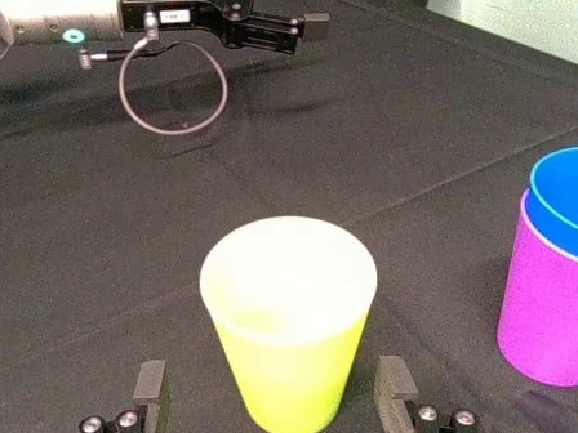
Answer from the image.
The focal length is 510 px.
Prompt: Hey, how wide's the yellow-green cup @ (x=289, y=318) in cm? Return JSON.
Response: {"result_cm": 5.7}

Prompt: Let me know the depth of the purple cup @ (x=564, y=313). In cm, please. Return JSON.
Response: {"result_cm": 19.6}

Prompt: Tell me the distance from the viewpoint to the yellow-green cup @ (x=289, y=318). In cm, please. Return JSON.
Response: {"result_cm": 21.7}

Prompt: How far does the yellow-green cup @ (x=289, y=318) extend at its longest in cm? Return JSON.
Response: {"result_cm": 8.7}

